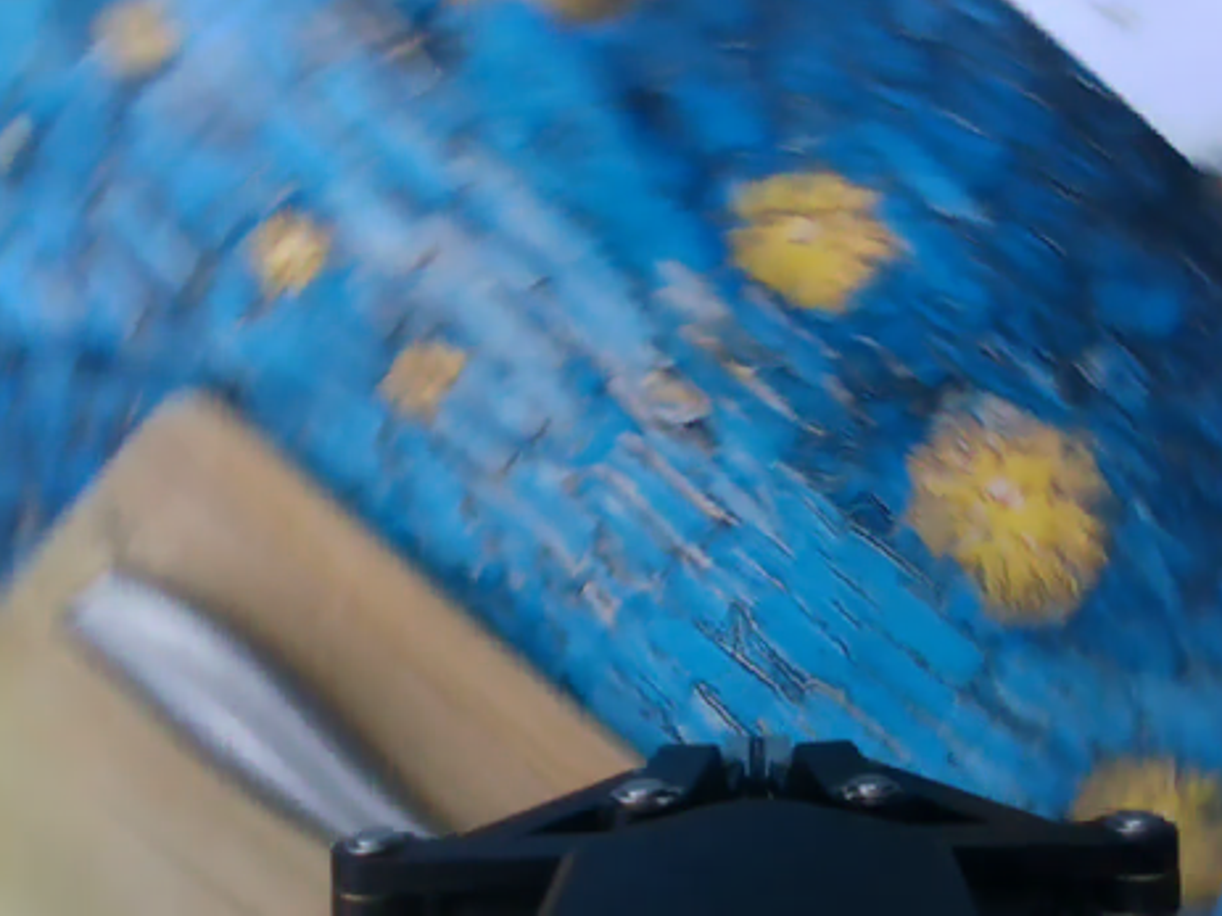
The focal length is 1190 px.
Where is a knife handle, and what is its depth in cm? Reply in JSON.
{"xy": [207, 685], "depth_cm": 31.7}
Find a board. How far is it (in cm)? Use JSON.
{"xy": [62, 758], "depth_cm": 33.6}
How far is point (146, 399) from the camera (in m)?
0.354
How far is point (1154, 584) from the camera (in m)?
0.359
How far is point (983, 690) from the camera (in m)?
0.357
